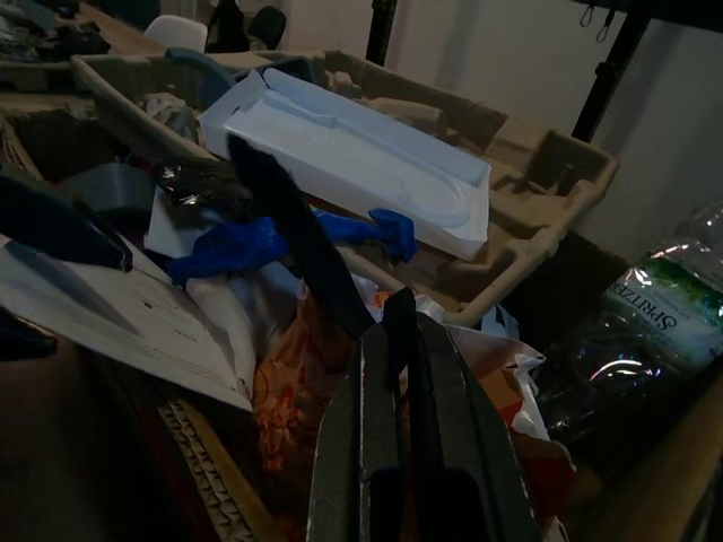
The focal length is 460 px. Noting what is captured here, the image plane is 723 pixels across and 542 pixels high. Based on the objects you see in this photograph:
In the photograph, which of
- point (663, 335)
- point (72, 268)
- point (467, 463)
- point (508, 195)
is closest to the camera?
point (467, 463)

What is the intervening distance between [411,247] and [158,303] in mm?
122

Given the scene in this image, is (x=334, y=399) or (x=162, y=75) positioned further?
(x=162, y=75)

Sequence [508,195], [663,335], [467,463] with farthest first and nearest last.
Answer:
1. [508,195]
2. [663,335]
3. [467,463]

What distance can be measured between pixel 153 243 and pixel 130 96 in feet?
0.477

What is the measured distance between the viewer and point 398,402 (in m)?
0.076

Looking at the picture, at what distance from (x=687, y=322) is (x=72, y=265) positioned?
0.948 ft

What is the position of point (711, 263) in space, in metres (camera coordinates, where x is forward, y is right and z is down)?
(0.245, 0.188, -0.001)

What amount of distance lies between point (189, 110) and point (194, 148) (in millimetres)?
55

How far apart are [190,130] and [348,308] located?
8.92 inches

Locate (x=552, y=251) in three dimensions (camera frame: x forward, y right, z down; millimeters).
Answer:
(266, 112, -9)

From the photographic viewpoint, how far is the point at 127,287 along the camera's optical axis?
181 millimetres

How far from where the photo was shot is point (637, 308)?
0.829 feet

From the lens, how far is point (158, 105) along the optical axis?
296 millimetres

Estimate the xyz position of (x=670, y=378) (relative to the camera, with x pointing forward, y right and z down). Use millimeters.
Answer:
(238, 162, 59)

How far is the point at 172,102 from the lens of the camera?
0.299 metres

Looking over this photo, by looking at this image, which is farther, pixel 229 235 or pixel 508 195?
pixel 508 195

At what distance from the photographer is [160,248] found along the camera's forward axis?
0.729ft

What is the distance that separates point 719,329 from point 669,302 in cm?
2.5

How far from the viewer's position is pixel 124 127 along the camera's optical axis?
28.3 cm

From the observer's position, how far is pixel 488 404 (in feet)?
0.252

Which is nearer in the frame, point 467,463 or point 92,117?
point 467,463

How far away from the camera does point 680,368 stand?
23.7 cm
